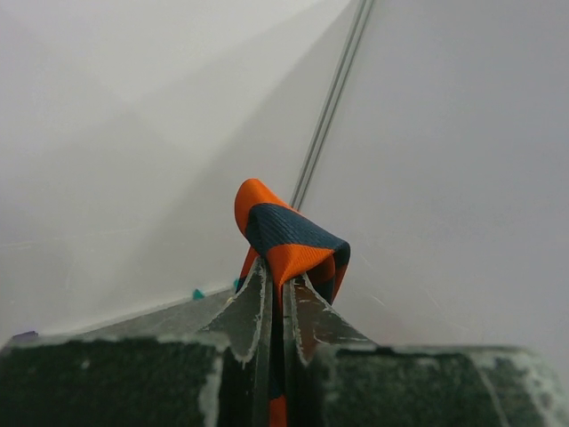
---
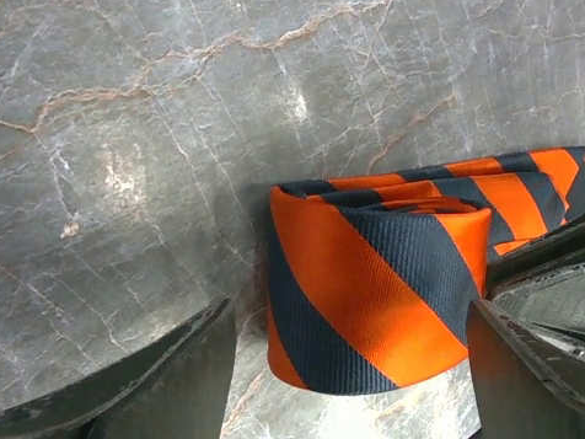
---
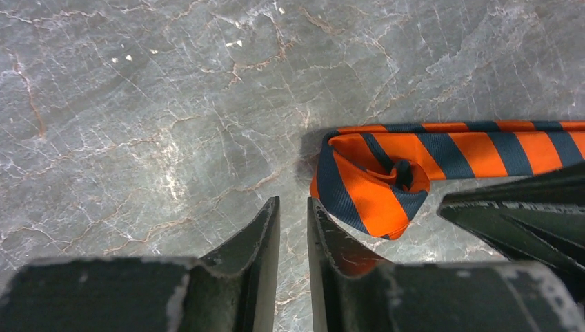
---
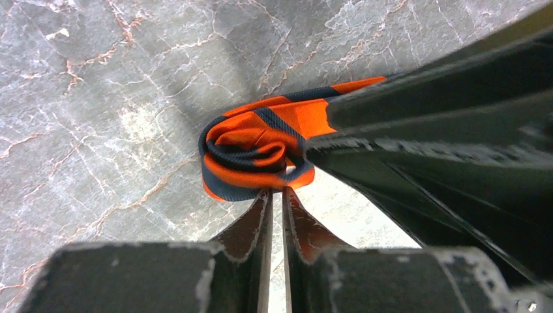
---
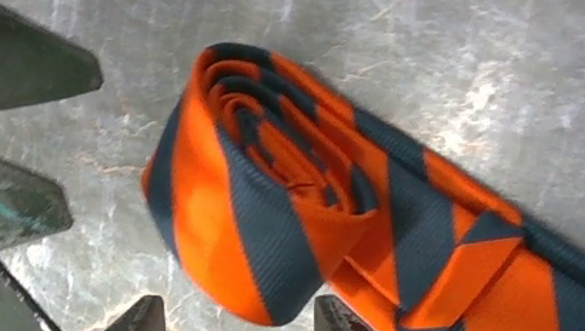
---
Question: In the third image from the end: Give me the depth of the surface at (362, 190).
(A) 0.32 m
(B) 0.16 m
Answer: B

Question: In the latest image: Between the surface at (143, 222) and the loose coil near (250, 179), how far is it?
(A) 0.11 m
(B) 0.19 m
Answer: A

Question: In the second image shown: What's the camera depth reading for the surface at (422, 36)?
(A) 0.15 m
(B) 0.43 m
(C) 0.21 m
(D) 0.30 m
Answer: C

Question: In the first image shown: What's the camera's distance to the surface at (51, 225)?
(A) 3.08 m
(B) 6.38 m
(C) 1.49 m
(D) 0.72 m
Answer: D

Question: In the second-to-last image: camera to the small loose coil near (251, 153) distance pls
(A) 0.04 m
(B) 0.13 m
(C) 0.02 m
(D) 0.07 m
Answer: B

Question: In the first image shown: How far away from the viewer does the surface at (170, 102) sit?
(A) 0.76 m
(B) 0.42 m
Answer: A

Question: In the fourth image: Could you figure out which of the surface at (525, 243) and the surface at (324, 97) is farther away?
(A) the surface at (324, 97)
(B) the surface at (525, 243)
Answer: A

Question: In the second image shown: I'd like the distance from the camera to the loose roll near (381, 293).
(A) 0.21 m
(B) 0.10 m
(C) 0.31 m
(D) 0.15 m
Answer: D

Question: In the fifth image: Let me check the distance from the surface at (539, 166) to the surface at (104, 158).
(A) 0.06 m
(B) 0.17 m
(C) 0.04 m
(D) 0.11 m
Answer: B

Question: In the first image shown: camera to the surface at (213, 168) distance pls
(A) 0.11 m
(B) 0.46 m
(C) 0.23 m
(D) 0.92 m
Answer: D

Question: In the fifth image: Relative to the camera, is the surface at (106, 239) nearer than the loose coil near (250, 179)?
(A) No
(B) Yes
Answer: A

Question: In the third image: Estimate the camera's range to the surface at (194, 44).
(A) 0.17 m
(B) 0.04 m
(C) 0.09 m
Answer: A

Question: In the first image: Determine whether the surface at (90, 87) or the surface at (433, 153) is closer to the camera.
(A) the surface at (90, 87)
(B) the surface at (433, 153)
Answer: A

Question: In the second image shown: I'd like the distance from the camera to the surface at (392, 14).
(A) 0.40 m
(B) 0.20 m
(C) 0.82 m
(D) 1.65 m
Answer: B

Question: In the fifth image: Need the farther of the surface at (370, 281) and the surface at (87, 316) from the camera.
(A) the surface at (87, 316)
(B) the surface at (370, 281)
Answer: A

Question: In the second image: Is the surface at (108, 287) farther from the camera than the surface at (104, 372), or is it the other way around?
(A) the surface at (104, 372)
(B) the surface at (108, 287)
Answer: B

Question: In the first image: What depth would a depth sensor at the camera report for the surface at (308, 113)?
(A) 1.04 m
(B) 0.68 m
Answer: A

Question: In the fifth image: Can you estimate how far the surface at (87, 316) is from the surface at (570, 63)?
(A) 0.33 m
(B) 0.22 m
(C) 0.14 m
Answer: B

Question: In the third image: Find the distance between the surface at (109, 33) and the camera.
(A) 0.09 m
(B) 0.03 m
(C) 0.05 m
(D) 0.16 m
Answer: D

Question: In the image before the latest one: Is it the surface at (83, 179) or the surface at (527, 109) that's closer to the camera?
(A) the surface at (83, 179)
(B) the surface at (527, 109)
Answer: B

